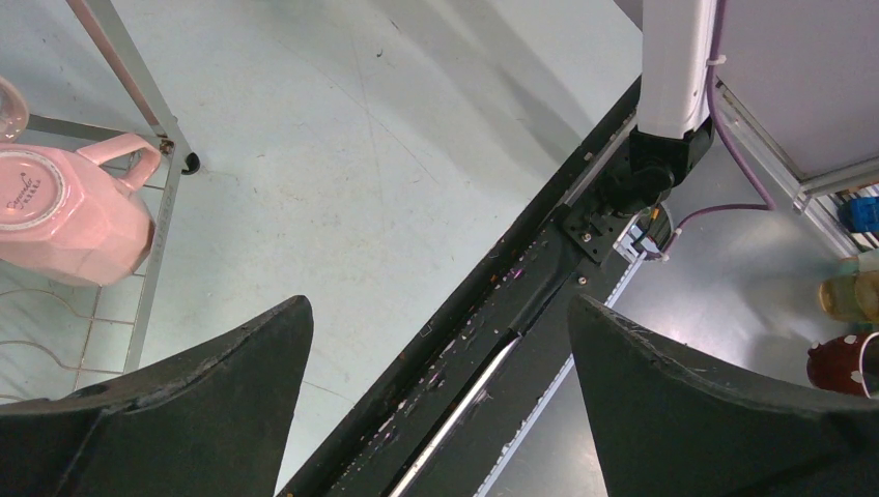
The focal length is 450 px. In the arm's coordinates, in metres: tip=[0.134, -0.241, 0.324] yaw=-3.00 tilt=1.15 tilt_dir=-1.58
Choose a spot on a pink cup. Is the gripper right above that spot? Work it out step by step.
Pink cup: at (78, 227)
Spot straight below the gripper: (338, 341)
Error right in the picture ≈ -0.172 m
Error up in the picture ≈ 0.060 m
Picture right, in the arm's axes = (cos(yaw), sin(yaw)) = (cos(-3.00), sin(-3.00)) = (-0.990, -0.141)
Picture up, in the arm's axes = (-sin(yaw), cos(yaw)) = (0.141, -0.990)
Move = error right × picture right + error up × picture up = -0.172 × (-0.990, -0.141) + 0.060 × (0.141, -0.990) = (0.179, -0.035) m
New position = tip + move = (0.134, -0.241) + (0.179, -0.035) = (0.313, -0.276) m
Distance to move = √(0.179² + (-0.035)²) = 0.182 m
Lined up (within 0.02 m)? 0.182 ≥ 0.02, so no
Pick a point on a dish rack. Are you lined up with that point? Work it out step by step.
Dish rack: at (68, 325)
Spot straight below the gripper: (338, 341)
Error right in the picture ≈ -0.226 m
Error up in the picture ≈ 0.011 m
Picture right, in the arm's axes = (cos(yaw), sin(yaw)) = (cos(-3.00), sin(-3.00)) = (-0.990, -0.141)
Picture up, in the arm's axes = (-sin(yaw), cos(yaw)) = (0.141, -0.990)
Move = error right × picture right + error up × picture up = -0.226 × (-0.990, -0.141) + 0.011 × (0.141, -0.990) = (0.225, 0.021) m
New position = tip + move = (0.134, -0.241) + (0.225, 0.021) = (0.359, -0.220) m
Distance to move = √(0.225² + 0.021²) = 0.226 m
Lined up (within 0.02 m)? 0.226 ≥ 0.02, so no
